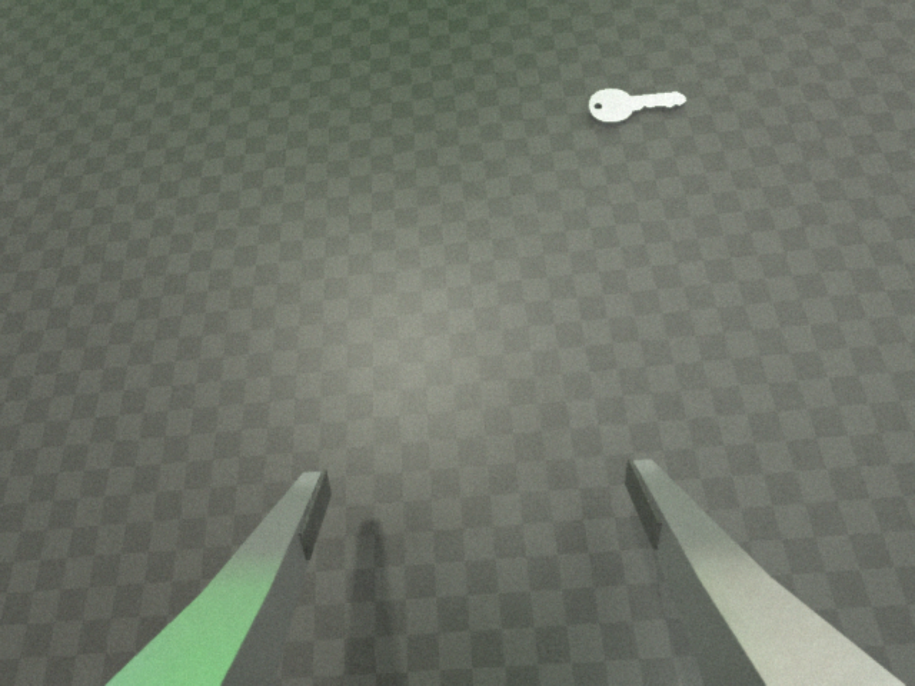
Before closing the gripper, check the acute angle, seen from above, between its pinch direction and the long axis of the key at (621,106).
9 deg
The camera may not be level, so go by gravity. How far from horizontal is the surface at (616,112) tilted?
1 deg
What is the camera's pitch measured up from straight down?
21 deg
